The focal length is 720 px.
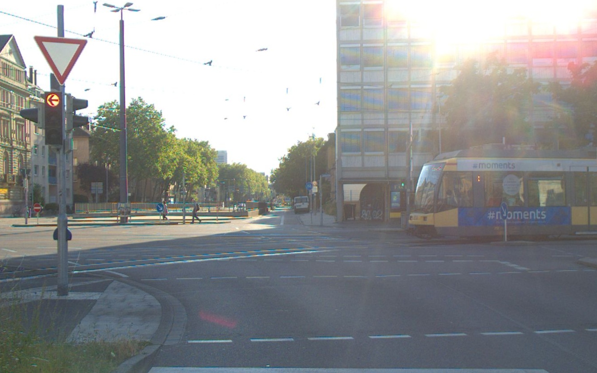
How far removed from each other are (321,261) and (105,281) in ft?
20.8

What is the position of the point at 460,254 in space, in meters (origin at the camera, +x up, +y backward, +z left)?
(-1.81, -20.24, -4.53)

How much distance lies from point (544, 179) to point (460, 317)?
18786 millimetres

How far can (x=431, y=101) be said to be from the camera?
54988mm

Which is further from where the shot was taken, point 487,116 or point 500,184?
point 487,116

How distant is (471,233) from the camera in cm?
2611

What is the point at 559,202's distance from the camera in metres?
27.3

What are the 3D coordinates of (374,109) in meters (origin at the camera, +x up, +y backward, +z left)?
(5.61, -55.29, -5.83)

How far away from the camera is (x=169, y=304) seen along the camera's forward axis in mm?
10714

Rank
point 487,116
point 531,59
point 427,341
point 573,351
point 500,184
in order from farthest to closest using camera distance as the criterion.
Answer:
point 531,59
point 487,116
point 500,184
point 427,341
point 573,351

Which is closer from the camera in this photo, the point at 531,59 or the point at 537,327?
the point at 537,327

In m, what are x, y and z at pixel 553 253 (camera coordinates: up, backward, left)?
(-1.80, -20.37, -7.17)

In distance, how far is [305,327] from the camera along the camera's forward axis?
8.88 meters

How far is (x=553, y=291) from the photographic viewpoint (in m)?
12.5

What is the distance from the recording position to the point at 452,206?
26005 mm

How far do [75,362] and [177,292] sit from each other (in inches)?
249

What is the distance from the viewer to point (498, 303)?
434 inches

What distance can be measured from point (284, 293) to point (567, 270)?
7.36 m

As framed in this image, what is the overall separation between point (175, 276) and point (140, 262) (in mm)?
4092

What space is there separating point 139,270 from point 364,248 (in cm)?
940

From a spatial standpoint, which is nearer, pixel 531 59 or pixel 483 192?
pixel 483 192

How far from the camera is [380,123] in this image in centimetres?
5528

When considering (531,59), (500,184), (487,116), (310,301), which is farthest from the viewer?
(531,59)
